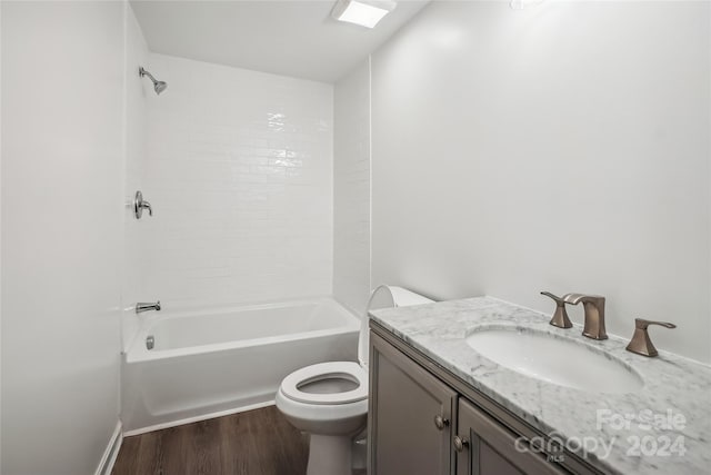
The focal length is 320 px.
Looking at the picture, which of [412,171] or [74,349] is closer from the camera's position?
[74,349]

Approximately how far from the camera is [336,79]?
9.55 feet

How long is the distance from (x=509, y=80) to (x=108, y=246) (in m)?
1.98

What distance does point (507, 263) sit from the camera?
133 centimetres

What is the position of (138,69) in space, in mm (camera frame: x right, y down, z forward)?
(-1412, -1091, 2092)

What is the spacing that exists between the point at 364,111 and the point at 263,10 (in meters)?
0.92

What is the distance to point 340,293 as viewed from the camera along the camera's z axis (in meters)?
2.92

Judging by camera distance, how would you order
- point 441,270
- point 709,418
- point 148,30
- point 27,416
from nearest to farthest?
point 709,418
point 27,416
point 441,270
point 148,30

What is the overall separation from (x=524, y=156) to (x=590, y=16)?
46cm

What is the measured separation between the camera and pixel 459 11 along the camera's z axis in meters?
1.58

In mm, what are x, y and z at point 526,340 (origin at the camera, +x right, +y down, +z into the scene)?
(553, 335, 1044)

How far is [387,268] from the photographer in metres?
2.18

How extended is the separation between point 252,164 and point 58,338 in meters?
1.97

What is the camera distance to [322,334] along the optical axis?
2.20 metres

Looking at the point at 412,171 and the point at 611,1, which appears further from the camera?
the point at 412,171

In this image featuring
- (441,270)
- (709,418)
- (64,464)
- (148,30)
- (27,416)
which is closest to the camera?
(709,418)

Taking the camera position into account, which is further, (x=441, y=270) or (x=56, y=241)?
(x=441, y=270)

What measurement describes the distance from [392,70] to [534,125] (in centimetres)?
120

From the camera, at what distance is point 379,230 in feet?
7.54

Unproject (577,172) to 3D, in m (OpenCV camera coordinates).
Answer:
(0.74, -0.22, 1.08)

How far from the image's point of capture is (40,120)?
0.97 meters

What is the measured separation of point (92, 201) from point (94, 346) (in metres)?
0.63

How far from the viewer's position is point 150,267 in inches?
97.6
